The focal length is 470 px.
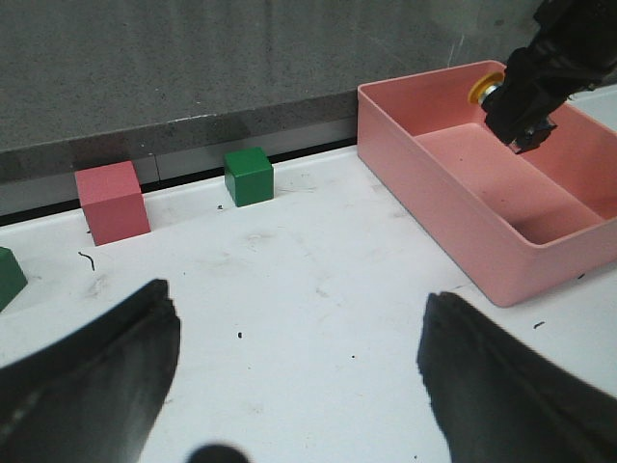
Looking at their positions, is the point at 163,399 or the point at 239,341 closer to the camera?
the point at 163,399

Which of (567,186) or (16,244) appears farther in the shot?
(567,186)

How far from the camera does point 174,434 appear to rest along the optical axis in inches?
14.43

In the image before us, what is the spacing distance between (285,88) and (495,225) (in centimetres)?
31.6

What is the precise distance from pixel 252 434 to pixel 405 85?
1.522ft

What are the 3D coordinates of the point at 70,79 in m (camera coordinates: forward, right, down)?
(0.595, -0.298, -0.163)

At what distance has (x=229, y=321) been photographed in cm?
44.8

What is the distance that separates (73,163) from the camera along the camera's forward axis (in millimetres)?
518

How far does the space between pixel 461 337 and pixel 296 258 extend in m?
0.43

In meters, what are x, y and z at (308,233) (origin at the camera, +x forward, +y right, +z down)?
(0.544, 0.000, 0.028)

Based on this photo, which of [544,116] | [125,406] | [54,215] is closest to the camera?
[125,406]

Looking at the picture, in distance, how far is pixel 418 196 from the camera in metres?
0.54

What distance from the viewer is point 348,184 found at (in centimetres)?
61.4

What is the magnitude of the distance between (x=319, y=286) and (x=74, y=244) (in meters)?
0.27

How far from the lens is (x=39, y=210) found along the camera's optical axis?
1.786ft

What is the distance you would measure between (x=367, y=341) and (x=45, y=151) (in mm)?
380

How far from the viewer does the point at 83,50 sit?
659 mm

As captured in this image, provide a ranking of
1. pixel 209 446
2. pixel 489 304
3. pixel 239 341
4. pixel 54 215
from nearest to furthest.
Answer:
1. pixel 209 446
2. pixel 239 341
3. pixel 489 304
4. pixel 54 215

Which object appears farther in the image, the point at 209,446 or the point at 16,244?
the point at 16,244

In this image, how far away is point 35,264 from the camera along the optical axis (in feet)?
1.61

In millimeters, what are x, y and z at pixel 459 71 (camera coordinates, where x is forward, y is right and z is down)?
(665, 210, -193)

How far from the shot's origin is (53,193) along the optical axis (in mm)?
535

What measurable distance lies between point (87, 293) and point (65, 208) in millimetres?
139
